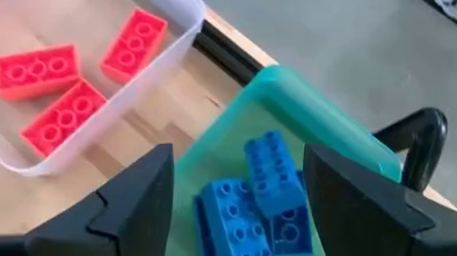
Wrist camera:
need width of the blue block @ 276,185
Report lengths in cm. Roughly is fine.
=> I'd say 3 centimetres.
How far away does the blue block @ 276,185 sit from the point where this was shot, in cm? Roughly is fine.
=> It's about 26 centimetres away.
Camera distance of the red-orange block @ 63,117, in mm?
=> The depth is 295 millimetres.
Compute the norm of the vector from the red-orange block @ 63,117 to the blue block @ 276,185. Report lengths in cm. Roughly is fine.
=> The distance is about 17 centimetres.
